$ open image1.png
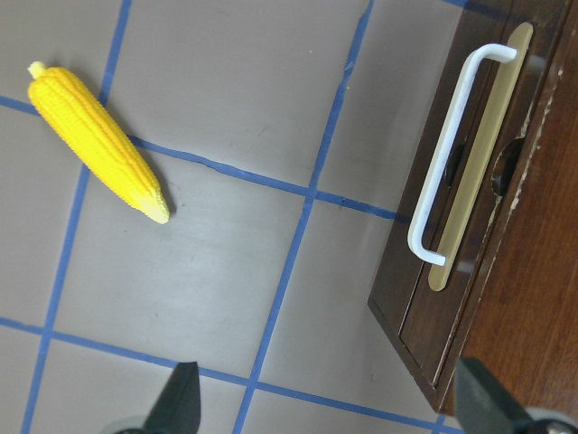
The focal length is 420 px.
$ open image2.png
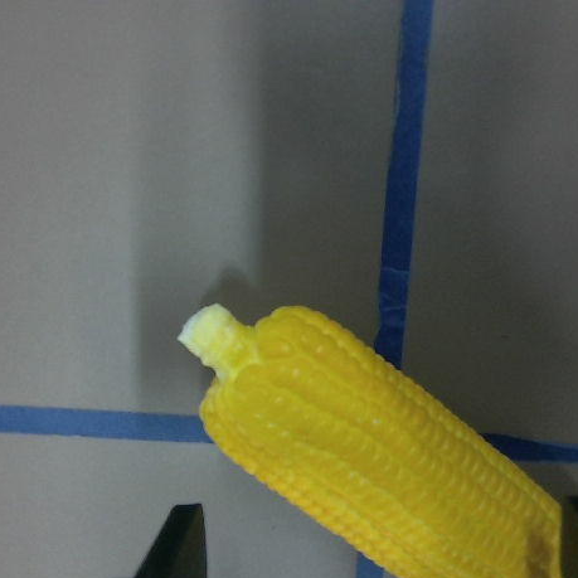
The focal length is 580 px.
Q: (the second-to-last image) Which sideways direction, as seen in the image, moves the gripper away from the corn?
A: right
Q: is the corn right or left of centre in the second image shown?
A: right
